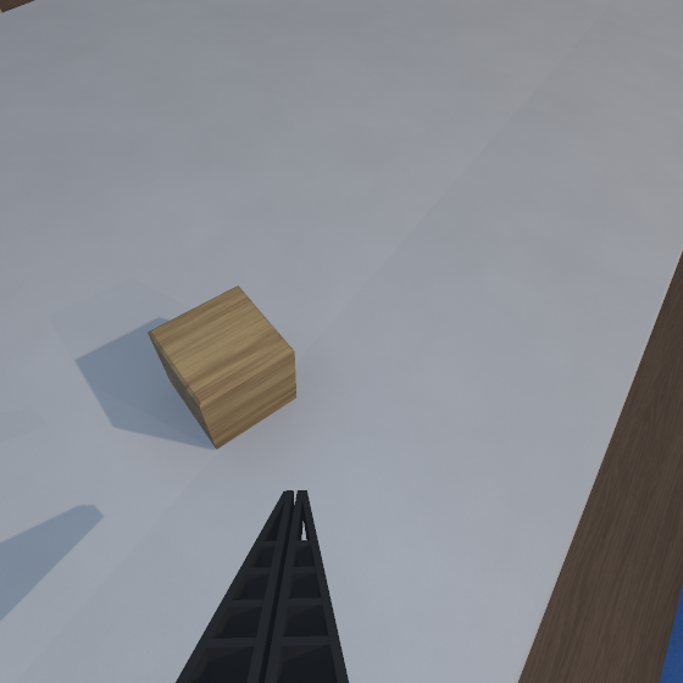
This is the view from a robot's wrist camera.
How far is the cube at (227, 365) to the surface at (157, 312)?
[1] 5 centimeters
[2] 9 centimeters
[2] 9 centimeters
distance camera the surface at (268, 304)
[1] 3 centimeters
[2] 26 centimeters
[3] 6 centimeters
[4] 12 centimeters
[2] 26 centimeters
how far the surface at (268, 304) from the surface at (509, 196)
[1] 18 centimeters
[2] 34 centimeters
[1] 18 centimeters
